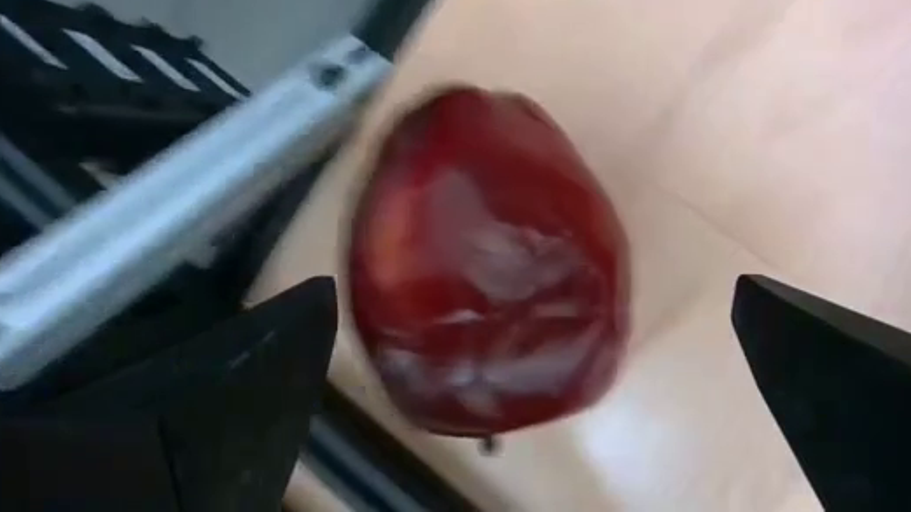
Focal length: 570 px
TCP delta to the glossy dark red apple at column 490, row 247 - left: 0.8 centimetres, up: 0.4 centimetres, forward: 1.3 centimetres
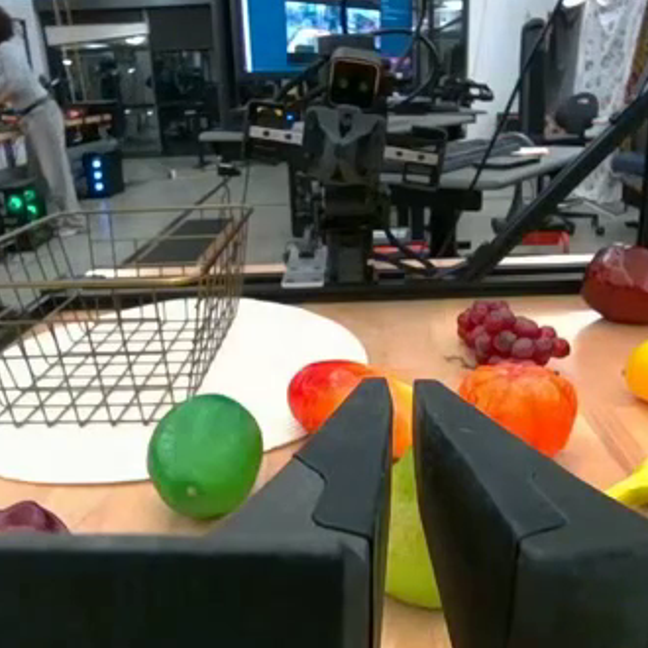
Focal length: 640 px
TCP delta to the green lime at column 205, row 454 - left: 8.5 centimetres, down: 14.3 centimetres, forward: 20.8 centimetres
